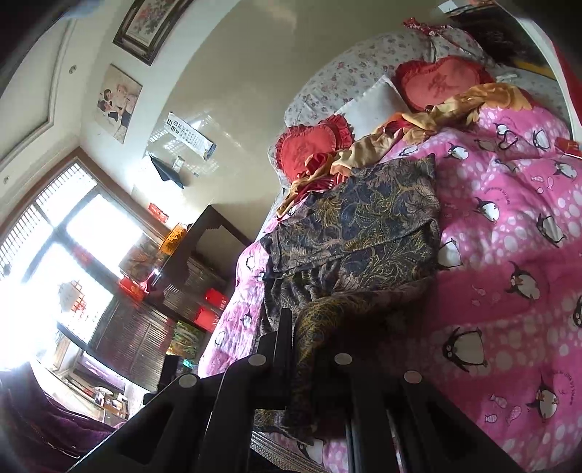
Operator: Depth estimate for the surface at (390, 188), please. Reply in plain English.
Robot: That's 0.36 m.
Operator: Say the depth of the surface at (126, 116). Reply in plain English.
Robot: 1.34 m.
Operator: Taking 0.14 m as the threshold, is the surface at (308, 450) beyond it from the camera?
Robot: Yes
